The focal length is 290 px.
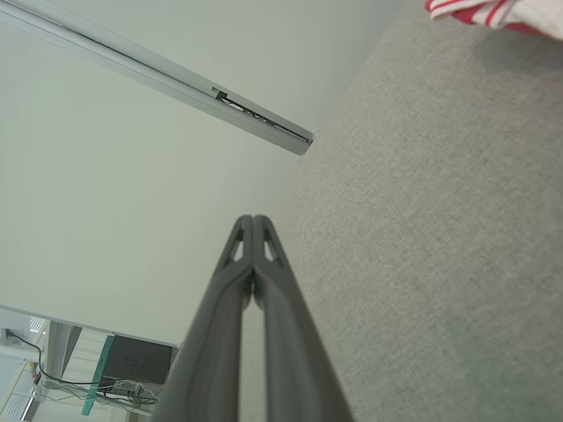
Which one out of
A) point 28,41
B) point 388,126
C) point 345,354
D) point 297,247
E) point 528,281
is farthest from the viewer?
point 28,41

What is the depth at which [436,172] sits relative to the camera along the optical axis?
193mm

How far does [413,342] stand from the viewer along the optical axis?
6.54 inches

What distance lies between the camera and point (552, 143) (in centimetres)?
14.2

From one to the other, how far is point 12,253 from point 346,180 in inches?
42.04

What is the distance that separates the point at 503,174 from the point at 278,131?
58.2cm

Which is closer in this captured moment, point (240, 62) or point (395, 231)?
point (395, 231)

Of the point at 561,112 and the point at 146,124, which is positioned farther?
the point at 146,124

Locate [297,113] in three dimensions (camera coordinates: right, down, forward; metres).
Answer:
(0.036, -0.227, 0.679)

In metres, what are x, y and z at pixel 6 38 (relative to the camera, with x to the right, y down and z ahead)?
(-0.564, -0.356, 0.518)

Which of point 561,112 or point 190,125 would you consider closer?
point 561,112

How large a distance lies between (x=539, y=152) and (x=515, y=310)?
77 mm

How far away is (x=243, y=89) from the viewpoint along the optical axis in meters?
0.634

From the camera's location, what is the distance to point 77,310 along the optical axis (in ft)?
3.235

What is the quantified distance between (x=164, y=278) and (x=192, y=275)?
0.319ft

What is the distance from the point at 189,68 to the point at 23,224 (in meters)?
0.677

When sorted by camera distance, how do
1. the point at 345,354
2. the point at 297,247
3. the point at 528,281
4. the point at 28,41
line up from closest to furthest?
the point at 528,281
the point at 345,354
the point at 297,247
the point at 28,41

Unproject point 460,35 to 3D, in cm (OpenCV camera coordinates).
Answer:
(13.2, -13.0, 21.9)

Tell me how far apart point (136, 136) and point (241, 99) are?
0.266 meters

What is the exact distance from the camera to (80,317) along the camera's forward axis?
1.005 meters

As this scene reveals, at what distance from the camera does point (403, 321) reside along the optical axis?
0.176 m

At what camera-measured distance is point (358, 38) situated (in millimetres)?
599

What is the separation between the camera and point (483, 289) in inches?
5.76
